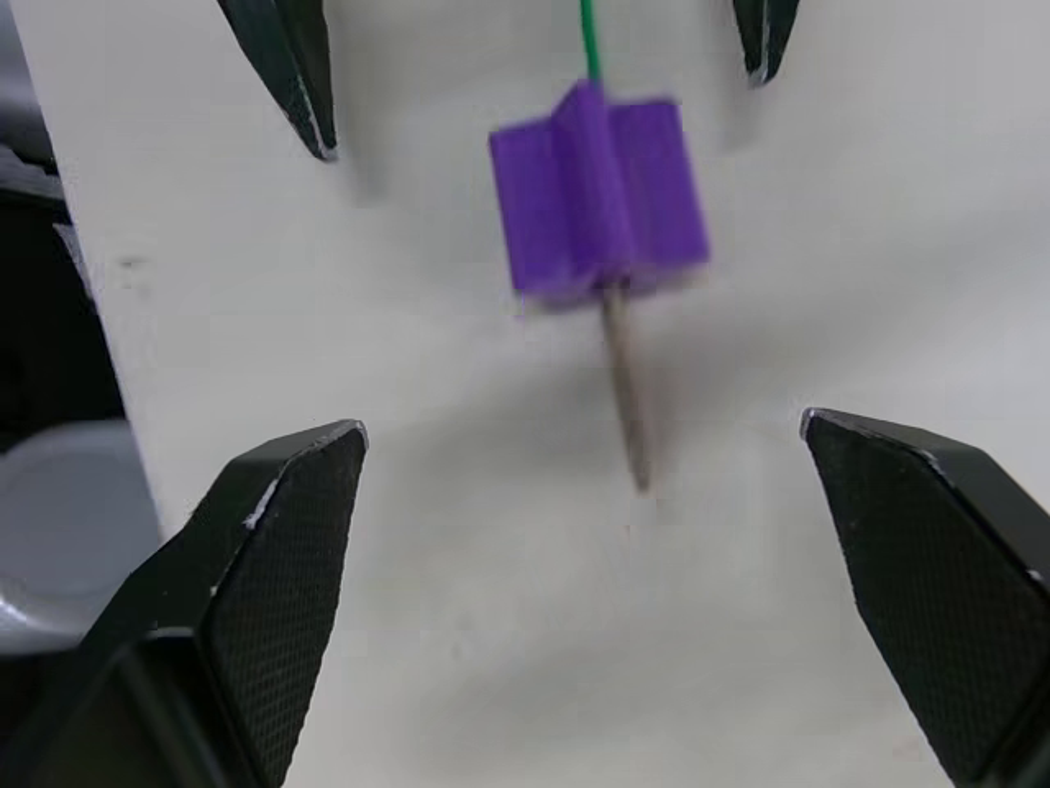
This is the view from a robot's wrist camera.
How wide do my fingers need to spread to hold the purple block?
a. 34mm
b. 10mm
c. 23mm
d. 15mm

a. 34mm

